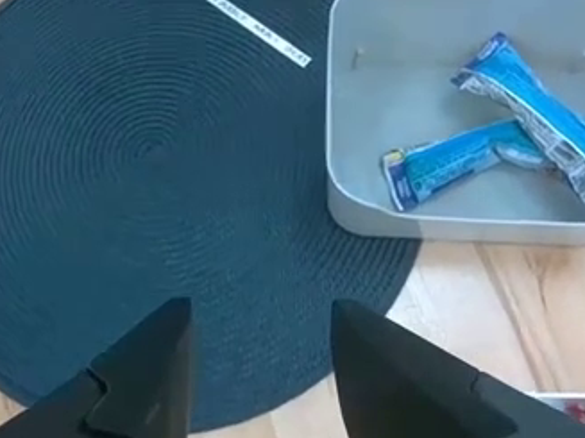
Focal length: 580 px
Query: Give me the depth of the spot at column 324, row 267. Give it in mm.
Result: Close to 389 mm.
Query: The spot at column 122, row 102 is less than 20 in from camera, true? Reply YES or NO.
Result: YES
